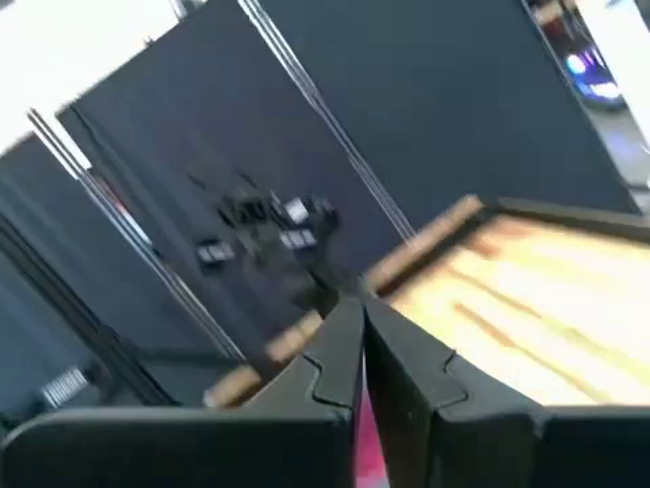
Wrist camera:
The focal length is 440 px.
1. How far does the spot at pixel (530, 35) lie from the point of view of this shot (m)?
1.46 meters.
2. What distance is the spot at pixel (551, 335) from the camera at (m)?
0.50 meters.
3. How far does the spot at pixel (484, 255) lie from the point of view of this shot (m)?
0.77 meters.
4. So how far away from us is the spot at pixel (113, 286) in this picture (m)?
1.70 meters.
